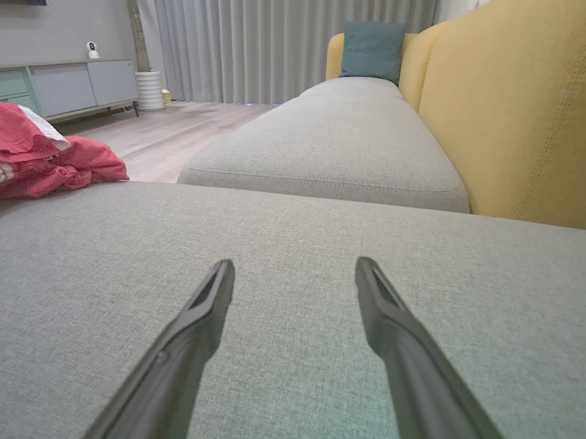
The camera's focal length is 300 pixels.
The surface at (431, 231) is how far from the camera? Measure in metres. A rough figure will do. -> Approx. 0.28 m
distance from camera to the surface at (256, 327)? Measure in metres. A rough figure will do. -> Approx. 0.17 m
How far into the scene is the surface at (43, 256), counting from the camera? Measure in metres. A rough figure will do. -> Approx. 0.23 m
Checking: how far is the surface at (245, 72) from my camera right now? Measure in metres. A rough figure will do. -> Approx. 3.56 m
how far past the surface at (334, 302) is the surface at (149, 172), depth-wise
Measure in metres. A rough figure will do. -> Approx. 1.36 m
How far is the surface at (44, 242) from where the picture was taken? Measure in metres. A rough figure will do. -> Approx. 0.25 m
